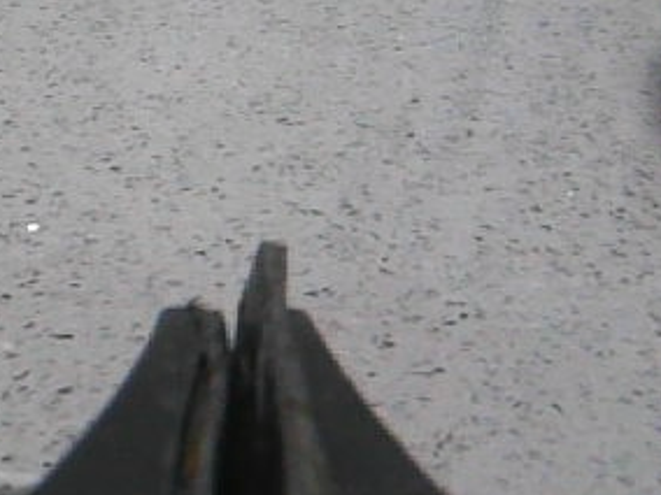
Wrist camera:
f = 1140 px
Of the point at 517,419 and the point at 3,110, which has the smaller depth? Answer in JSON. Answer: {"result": "point at 517,419"}
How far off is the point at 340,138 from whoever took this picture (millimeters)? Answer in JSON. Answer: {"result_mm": 293}
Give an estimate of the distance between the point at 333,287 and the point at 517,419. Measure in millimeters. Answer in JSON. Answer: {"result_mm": 48}
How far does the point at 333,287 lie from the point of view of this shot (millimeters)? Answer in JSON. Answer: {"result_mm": 242}
